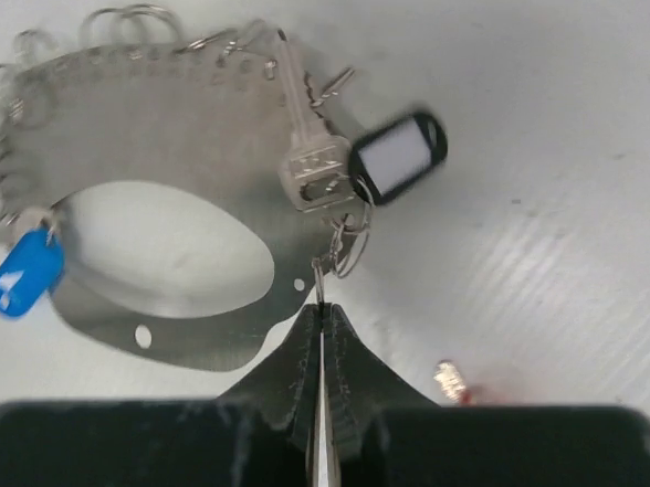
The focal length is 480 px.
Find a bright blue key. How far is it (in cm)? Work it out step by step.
Position in the image: (28, 274)
Opposite edges: (8, 255), (45, 292)
Apparent size = sqrt((45 - 8)^2 + (292 - 255)^2) = 52 px
Real size ≈ 2.0 cm
Depth = focal length * real size / apparent size = 480 * 2.0 / 52 = 18.5 cm
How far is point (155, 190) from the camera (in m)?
0.196
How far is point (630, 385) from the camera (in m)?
0.170
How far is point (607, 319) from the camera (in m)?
0.167
